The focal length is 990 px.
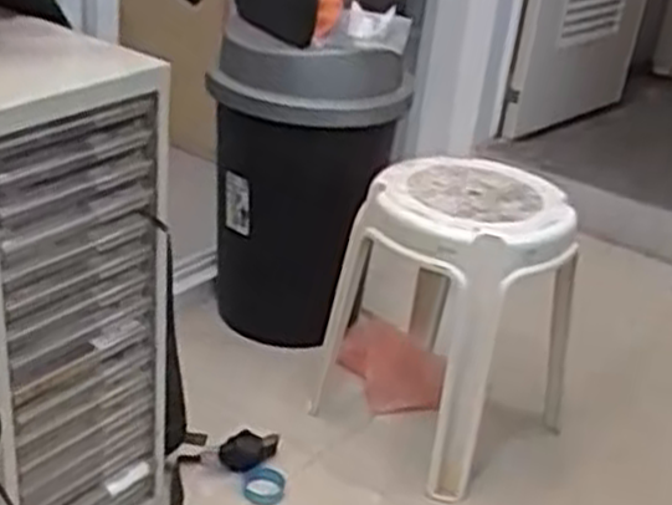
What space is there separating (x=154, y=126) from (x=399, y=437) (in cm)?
80.6

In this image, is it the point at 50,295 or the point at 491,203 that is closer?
the point at 50,295

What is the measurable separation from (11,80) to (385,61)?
83.6 centimetres

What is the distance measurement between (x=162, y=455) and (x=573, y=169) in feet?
4.910

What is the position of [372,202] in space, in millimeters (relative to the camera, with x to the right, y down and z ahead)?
(59, -83, 1657)

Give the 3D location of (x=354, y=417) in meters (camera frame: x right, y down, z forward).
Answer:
(0.035, 0.306, 1.842)

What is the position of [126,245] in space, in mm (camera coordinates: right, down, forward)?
(-270, -9, 1269)

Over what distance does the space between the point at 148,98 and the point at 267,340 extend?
92.8 cm

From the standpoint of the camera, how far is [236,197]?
189.5 centimetres

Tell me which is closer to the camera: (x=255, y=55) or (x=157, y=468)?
(x=157, y=468)

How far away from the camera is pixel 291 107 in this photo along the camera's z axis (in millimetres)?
1705

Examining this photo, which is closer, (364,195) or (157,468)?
(157,468)

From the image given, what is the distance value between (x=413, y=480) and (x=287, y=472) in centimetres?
21.5

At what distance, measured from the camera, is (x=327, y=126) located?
172.0 centimetres

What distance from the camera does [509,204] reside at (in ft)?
5.160

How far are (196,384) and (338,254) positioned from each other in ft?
1.170

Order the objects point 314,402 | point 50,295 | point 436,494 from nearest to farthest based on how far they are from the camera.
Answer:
point 50,295 → point 436,494 → point 314,402

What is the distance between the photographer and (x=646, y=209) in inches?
98.21

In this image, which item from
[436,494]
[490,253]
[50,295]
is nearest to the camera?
[50,295]

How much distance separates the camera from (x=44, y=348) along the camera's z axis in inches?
47.90

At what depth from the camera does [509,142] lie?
2.897 m

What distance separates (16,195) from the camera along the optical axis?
1.134 metres

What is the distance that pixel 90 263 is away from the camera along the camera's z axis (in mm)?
1245
